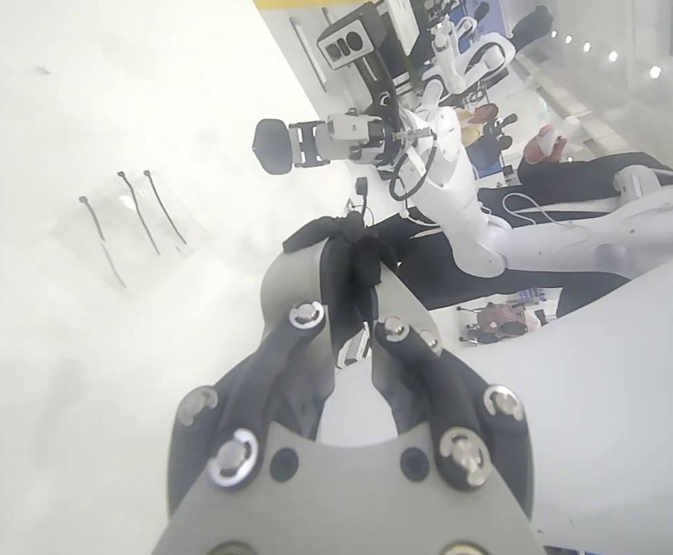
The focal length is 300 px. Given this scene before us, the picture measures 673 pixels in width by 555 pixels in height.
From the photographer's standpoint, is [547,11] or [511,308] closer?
[547,11]

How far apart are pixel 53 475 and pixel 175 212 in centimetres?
26.2

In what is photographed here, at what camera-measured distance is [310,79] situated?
2.026m

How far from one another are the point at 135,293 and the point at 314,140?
25.1 cm

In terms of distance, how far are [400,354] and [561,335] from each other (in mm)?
358

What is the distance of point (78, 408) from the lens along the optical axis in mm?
287

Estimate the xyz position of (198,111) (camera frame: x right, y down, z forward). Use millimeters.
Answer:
(-199, -245, 436)

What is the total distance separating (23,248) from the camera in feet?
0.889

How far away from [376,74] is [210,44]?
0.334 metres

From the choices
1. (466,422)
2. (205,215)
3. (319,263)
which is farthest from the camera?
(205,215)

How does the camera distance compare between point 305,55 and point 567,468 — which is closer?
point 567,468

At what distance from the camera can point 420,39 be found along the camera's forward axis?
7.139 ft

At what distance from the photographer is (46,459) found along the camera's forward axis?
268 mm

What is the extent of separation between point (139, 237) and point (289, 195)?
287mm

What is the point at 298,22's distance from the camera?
201.5 centimetres

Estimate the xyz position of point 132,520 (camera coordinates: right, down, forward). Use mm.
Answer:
(-179, 213, 307)

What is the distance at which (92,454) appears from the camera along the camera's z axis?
0.291m

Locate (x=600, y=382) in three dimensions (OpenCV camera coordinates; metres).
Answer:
(0.254, 0.099, 0.284)

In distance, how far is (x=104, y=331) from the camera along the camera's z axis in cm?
30.9

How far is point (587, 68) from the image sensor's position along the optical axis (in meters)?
4.427

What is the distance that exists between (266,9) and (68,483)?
2340 millimetres

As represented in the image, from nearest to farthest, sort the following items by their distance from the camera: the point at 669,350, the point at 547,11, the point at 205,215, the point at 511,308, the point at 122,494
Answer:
the point at 669,350 < the point at 122,494 < the point at 205,215 < the point at 547,11 < the point at 511,308

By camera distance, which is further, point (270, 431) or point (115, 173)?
point (115, 173)
